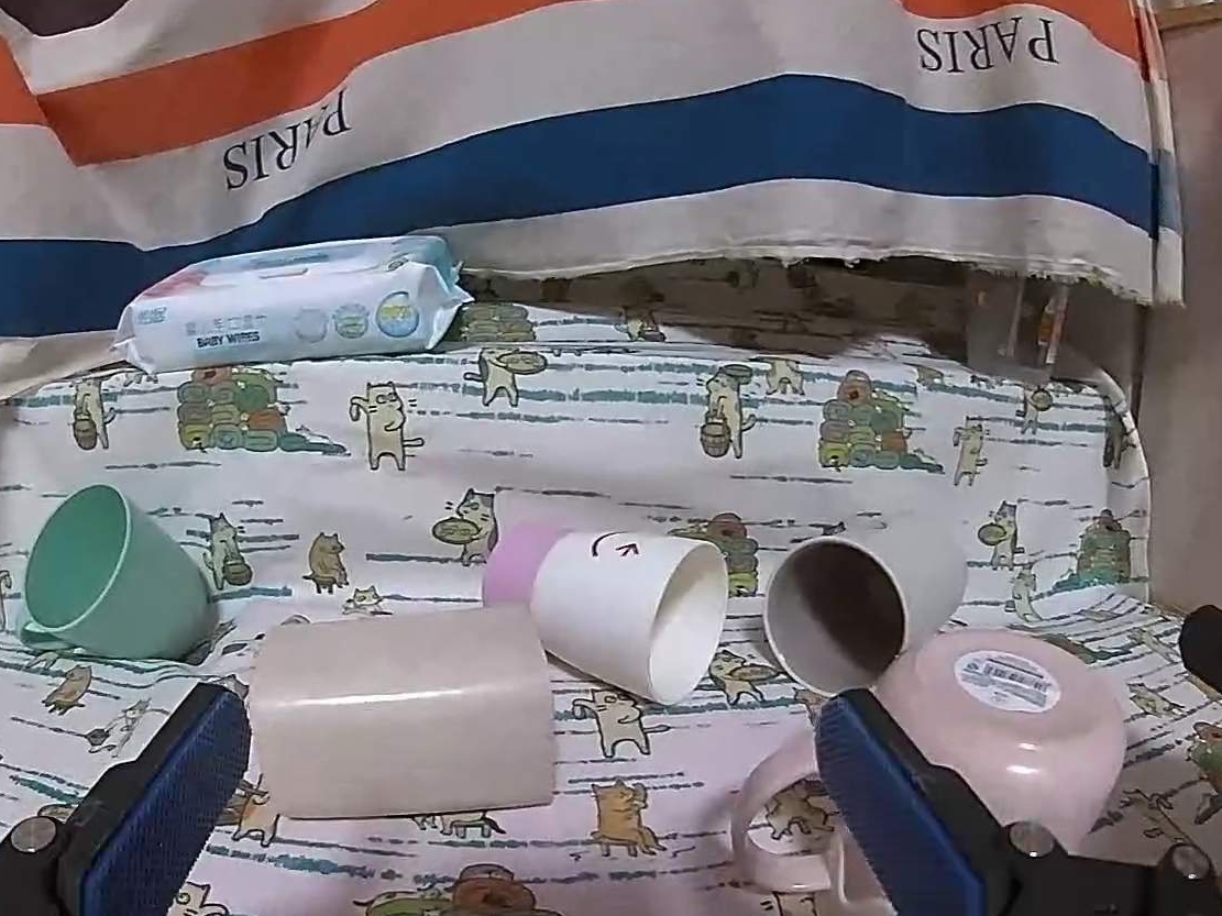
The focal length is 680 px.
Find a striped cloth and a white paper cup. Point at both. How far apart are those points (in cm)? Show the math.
Striped cloth: pixel (149, 15), depth ≈ 31.0 cm
White paper cup: pixel (631, 606), depth ≈ 28.4 cm
Difference across the image ≈ 46.7 cm
Depth difference = 31.0 − 28.4 = 2.6 cm
Distance = √(difference across the image² + depth difference²) = √(46.7² + 2.6²) = 46.8 cm
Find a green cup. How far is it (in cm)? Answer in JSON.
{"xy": [112, 586], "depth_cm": 29.5}
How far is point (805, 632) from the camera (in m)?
0.339
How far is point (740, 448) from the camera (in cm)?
38.7
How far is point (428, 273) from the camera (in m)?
0.362
